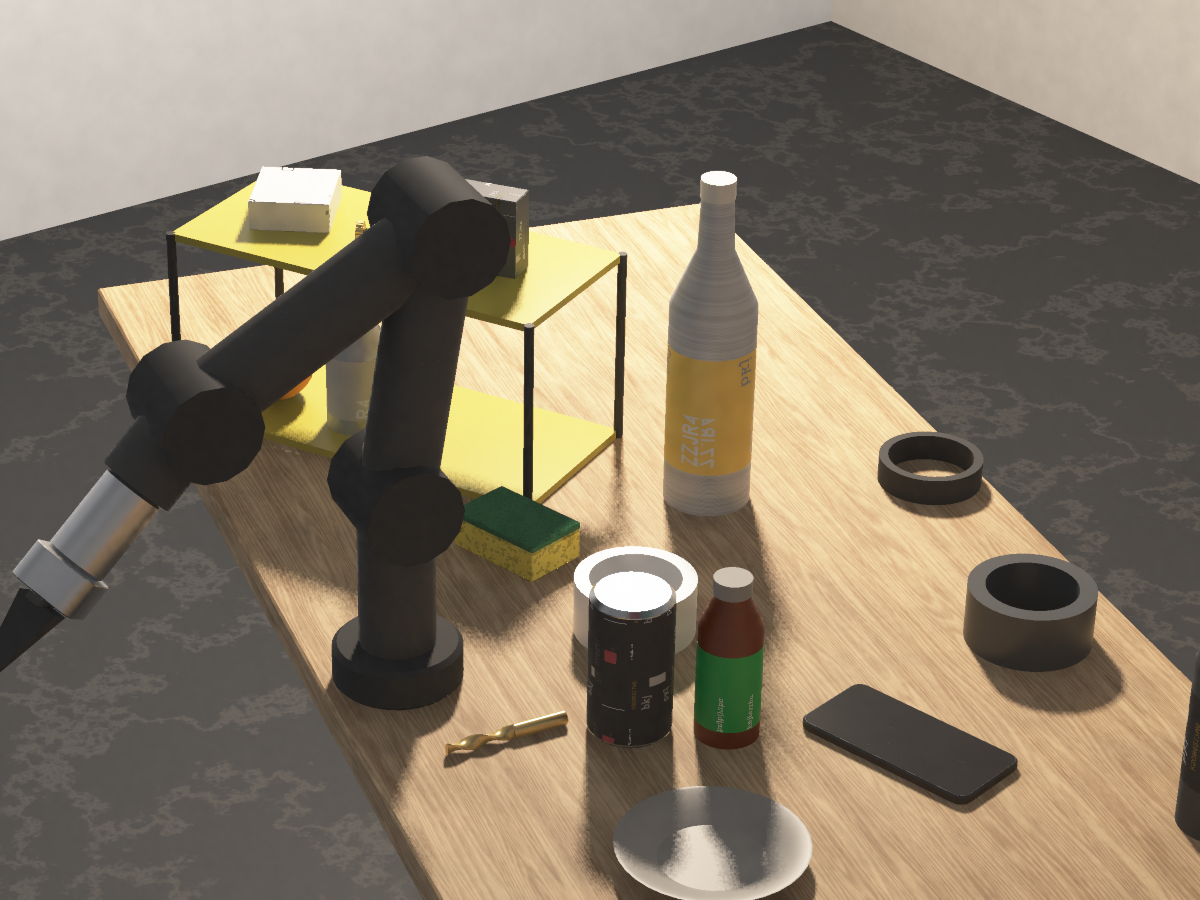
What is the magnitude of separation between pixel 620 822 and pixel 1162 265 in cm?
299.7

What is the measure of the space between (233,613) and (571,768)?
5.778 feet

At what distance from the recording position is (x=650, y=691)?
230.9cm

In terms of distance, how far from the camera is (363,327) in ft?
7.348

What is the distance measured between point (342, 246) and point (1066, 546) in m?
1.770

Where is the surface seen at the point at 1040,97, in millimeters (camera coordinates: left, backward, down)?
(-802, -5578, -642)

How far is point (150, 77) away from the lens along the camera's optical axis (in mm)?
5073

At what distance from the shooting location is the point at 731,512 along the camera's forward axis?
2657 mm

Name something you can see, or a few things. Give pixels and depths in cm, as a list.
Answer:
- can (631, 659): 229.2 cm

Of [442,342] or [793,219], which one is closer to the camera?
[442,342]

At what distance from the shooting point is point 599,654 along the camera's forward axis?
2302 millimetres

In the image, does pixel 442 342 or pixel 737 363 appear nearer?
pixel 442 342

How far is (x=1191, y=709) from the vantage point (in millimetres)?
2213

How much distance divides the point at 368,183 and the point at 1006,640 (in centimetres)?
297.2

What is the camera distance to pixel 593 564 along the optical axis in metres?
2.481

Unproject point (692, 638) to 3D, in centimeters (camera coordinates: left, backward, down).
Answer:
(-7.5, -247.1, 15.2)

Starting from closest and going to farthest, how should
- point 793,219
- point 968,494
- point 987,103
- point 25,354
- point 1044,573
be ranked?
point 1044,573 → point 968,494 → point 25,354 → point 793,219 → point 987,103

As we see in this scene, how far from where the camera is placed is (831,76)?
5.732m
